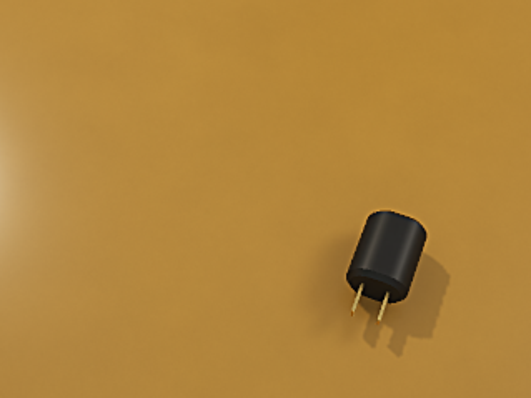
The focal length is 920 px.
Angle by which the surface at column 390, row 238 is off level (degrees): 2 degrees
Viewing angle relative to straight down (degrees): 32 degrees
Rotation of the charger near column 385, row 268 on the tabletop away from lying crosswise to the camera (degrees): 70 degrees
